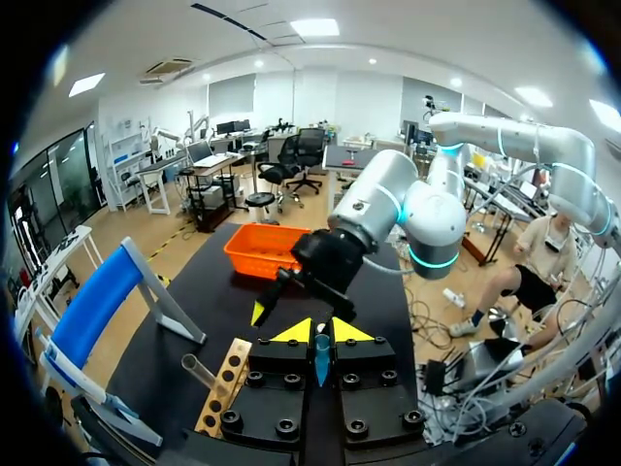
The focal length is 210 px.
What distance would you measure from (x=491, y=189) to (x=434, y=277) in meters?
2.302

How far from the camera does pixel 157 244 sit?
187.8 cm

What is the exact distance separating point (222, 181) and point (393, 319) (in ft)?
8.756

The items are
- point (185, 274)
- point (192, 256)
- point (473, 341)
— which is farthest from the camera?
point (473, 341)

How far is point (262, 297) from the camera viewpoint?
294 millimetres

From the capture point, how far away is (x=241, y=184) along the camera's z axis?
10.908 ft

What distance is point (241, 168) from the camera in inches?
164.71

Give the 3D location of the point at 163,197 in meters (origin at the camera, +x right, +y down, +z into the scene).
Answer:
(-2.280, -0.661, 2.295)

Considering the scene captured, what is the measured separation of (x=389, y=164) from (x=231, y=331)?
476 mm

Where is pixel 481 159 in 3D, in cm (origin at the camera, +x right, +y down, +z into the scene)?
(332.7, -172.8, 303.8)

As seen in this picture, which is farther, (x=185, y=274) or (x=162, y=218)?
(x=162, y=218)

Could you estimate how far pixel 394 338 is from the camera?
16.57 inches

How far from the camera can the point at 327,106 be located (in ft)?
13.488

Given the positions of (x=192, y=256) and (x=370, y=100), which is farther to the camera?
(x=370, y=100)

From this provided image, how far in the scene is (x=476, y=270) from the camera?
1.745 meters

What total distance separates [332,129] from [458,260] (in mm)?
3398

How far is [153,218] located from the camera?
7.713ft

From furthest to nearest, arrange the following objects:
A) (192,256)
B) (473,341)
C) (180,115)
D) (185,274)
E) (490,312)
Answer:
(180,115) → (490,312) → (473,341) → (192,256) → (185,274)

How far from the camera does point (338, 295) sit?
0.867 feet

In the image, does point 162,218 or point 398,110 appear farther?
point 398,110

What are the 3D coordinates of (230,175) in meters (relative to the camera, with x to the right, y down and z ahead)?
(-1.189, -0.894, 2.426)

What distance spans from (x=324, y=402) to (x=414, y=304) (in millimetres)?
1352

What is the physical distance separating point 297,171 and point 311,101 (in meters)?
2.991
